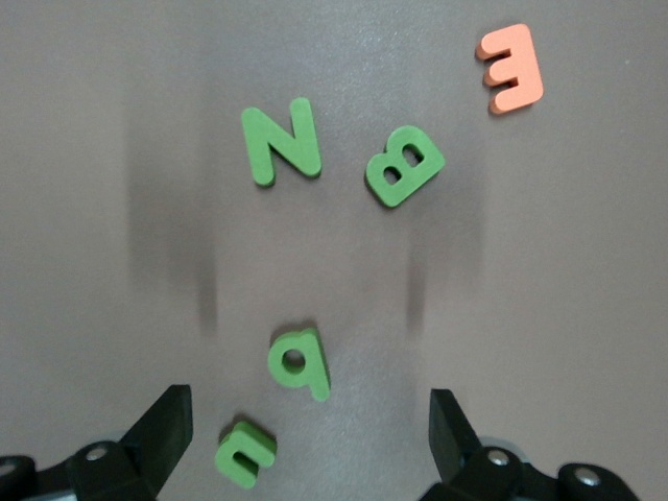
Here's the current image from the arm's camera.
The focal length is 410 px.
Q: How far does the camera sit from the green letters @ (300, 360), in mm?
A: 188mm
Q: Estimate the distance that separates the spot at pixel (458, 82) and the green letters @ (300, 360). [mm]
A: 141mm
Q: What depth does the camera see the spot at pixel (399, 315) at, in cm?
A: 18.6cm
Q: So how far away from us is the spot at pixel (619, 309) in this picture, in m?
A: 0.187m
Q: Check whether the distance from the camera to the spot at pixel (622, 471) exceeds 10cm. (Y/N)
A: Y
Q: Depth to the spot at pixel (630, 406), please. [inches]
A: 7.6in
